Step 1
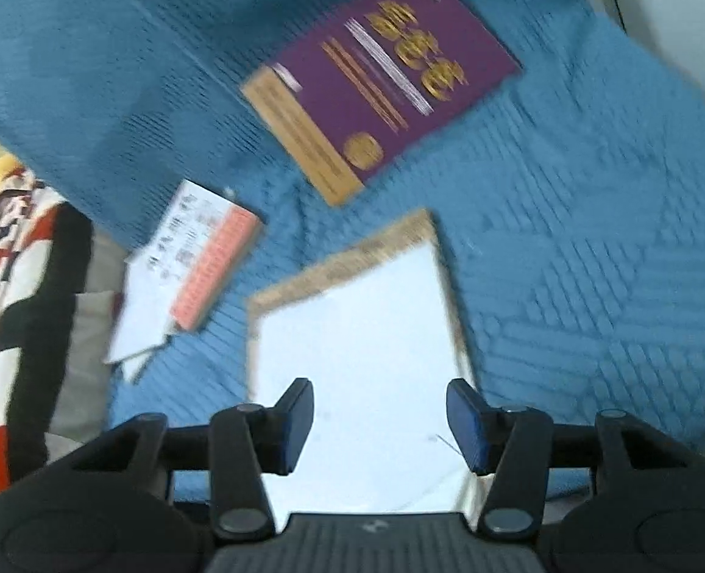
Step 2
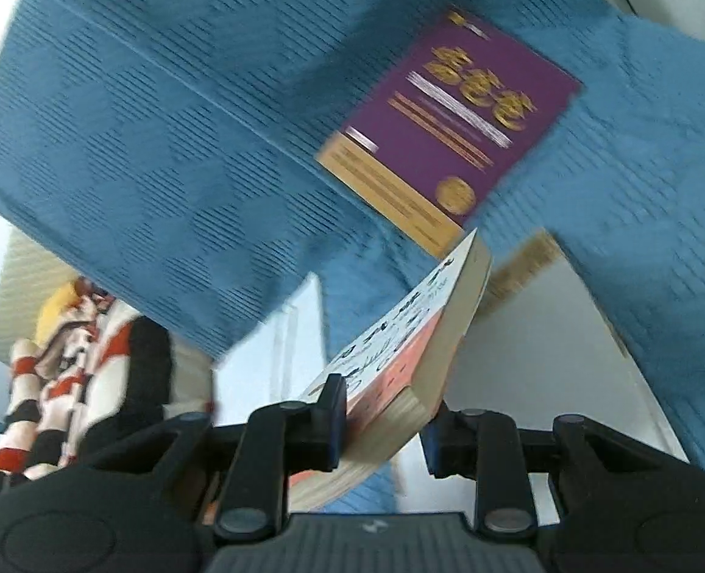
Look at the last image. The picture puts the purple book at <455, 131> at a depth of 37 centimeters.
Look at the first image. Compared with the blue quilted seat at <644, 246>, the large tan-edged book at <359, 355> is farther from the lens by 8 centimeters.
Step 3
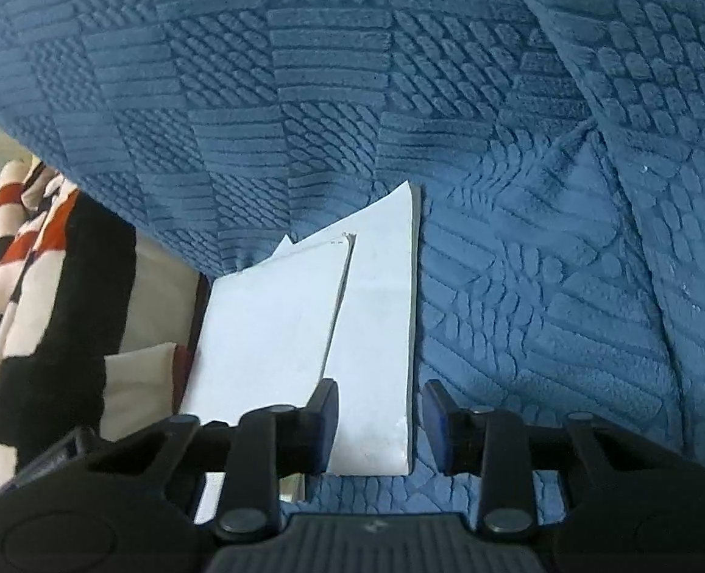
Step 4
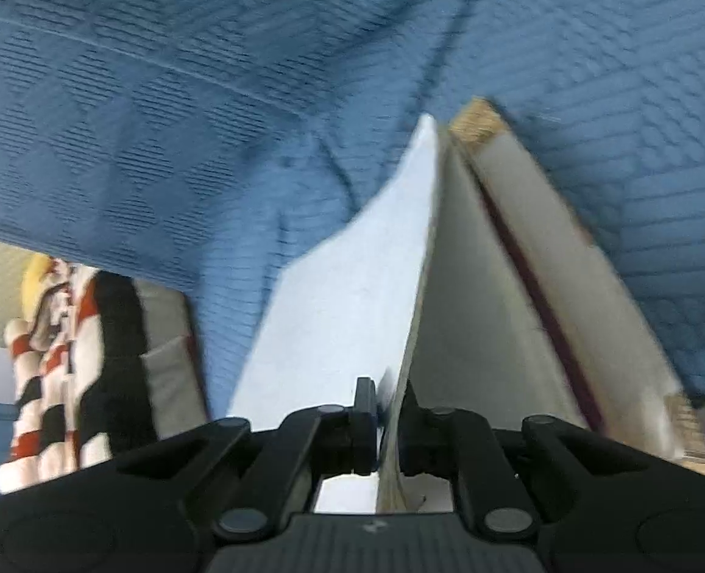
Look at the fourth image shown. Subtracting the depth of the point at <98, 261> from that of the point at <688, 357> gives -39 centimeters.
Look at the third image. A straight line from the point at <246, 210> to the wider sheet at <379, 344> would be 16 centimeters long.
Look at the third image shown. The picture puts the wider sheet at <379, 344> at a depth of 22 centimeters.
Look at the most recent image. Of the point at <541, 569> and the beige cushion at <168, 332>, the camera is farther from the beige cushion at <168, 332>.
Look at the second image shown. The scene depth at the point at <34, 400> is 121 centimeters.
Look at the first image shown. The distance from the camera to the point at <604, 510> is 5 centimeters.
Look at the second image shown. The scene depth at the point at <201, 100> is 41 centimeters.
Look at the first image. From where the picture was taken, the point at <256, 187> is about 52 centimeters away.
